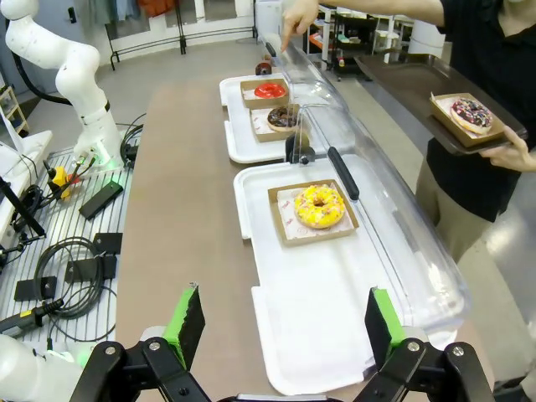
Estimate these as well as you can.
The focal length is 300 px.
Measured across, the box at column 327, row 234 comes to fifteen centimetres.
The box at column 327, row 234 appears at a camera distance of fifty-three centimetres.
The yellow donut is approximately nine centimetres in width.
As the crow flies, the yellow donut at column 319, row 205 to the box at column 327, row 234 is seven centimetres.
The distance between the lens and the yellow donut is fifty-seven centimetres.
